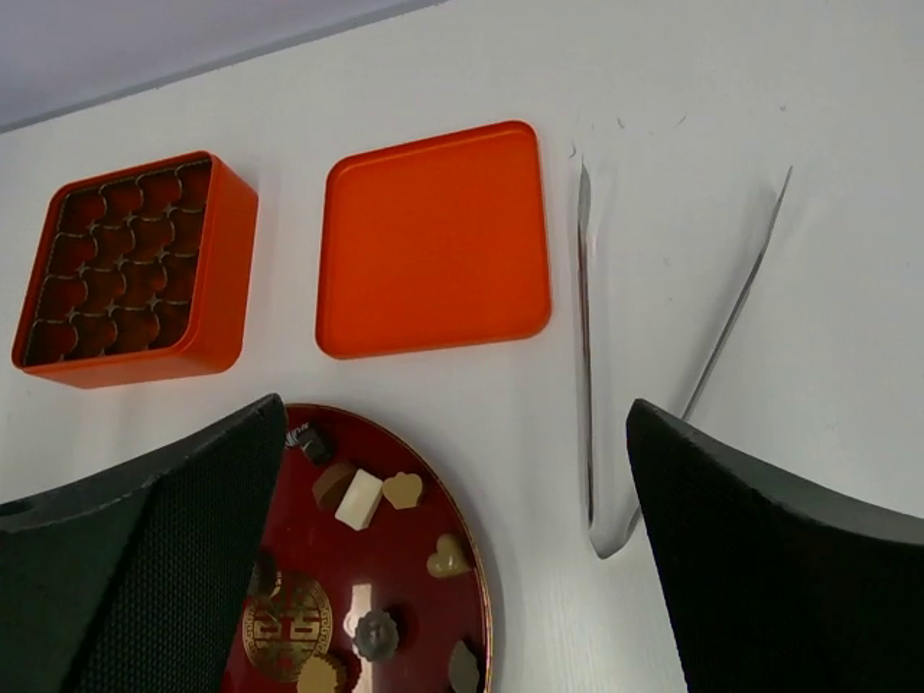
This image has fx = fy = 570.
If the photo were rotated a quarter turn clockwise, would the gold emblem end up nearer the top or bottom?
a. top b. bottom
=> a.
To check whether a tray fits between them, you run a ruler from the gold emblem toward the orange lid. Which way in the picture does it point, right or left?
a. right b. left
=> a.
